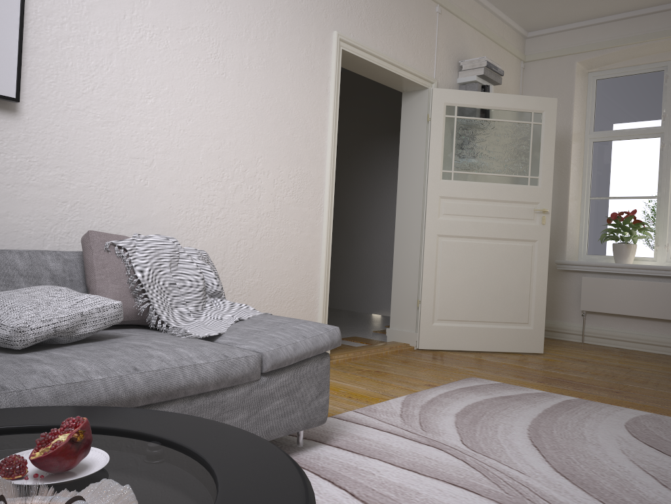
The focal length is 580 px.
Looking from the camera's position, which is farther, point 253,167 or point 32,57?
point 253,167

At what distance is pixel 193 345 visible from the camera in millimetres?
1987

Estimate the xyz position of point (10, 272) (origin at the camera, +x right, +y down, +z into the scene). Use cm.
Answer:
(-129, 7, 215)

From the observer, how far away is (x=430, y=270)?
189 inches

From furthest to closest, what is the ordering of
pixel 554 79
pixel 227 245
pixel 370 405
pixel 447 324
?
pixel 554 79, pixel 447 324, pixel 227 245, pixel 370 405

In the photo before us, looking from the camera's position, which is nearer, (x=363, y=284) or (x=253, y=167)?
(x=253, y=167)

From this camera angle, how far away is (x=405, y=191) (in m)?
4.96

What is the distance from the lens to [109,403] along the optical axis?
1.60 meters

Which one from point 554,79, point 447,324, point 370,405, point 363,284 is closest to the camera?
point 370,405

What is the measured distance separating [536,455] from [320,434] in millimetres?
902

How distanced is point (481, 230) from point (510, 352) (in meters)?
1.08

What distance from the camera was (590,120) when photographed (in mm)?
6161

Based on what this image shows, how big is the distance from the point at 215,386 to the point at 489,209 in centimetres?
344

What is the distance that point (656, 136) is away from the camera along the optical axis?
575 centimetres

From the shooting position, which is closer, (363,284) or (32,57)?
(32,57)

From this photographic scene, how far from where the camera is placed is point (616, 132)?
235 inches

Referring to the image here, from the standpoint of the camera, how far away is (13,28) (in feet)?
7.76

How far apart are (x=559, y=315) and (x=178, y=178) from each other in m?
4.28

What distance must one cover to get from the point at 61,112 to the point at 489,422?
2443 millimetres

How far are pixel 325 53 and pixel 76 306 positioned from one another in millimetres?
2573

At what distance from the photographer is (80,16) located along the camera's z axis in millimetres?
2632

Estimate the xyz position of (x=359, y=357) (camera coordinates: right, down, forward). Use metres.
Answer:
(0.01, 0.78, 4.28)

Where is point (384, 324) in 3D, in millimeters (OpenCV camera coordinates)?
(286, 800, 6471)
